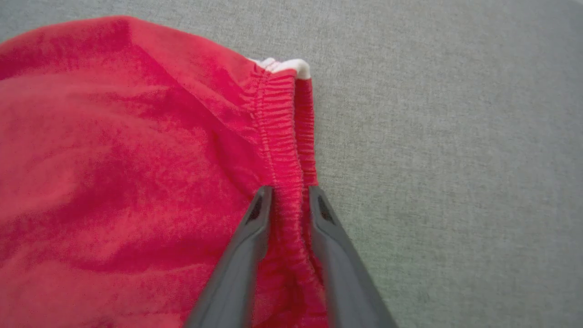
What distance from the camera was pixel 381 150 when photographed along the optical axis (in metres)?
0.13

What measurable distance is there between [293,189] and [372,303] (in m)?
0.06

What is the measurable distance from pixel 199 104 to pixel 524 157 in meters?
0.20

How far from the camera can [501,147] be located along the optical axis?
0.451ft

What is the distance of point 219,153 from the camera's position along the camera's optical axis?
118mm

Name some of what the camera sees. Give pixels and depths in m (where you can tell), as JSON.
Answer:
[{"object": "gathered elastic band", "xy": [283, 136]}, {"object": "garment", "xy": [137, 159], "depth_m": 0.107}]

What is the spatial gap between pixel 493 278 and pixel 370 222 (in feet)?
0.25

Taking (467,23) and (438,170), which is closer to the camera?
(438,170)

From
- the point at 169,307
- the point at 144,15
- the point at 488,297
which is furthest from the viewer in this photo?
the point at 144,15

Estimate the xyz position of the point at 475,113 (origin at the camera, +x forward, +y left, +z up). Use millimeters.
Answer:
(142, -121, 44)

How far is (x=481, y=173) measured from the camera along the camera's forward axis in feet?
0.43

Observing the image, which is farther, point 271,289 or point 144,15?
point 144,15

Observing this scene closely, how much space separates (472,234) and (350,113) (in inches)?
3.82

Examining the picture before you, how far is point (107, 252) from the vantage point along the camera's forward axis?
98mm

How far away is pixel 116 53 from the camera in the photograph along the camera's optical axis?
0.396ft

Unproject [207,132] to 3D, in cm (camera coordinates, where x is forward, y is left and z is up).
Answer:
(11.8, 4.5, 2.6)

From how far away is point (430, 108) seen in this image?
139mm

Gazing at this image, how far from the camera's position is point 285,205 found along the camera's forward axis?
4.20 inches
